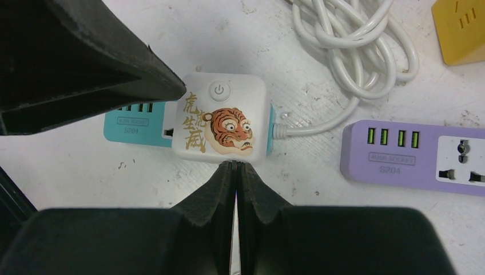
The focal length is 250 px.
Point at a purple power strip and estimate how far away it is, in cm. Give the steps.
Pixel: (398, 163)
Opposite edges: (411, 187), (417, 124)
Apparent size = √((417 − 411)² + (187 − 124)²) = 63 px
Real size ≈ 4.7 cm
Distance from the camera = focal length × real size / apparent size = 250 × 4.7 / 63 = 18.7 cm
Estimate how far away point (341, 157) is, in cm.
22.0
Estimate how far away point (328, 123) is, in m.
0.22
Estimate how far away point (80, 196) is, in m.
0.27
